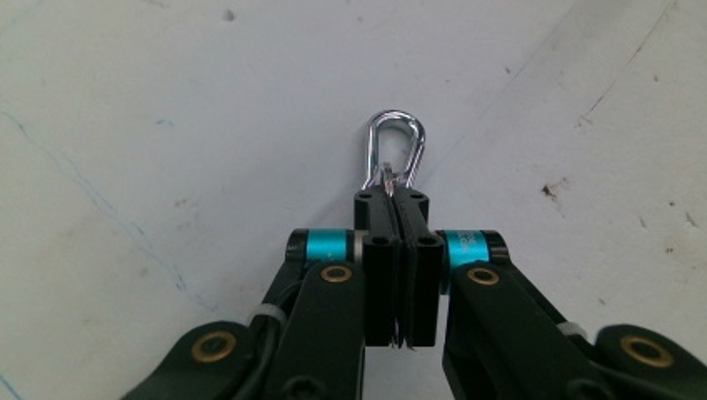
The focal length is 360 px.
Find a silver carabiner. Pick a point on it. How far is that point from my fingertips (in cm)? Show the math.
Where the fingertips would meet: at (384, 223), depth ≈ 11.4 cm
Silver carabiner: at (396, 120), depth ≈ 14.7 cm
Forward = object depth − fingertip depth = 14.7 − 11.4 = 3.3 cm
Right of the fingertips ≈ 0.8 cm
Down from the fingertips ≈ -4.0 cm
Distance = √(forward² + right² + down²) = √(3.3² + 0.8² + (-4.0)²) = 5.2 cm
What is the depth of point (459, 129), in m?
0.150
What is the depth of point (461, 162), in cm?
14.5
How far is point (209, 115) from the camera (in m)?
0.144
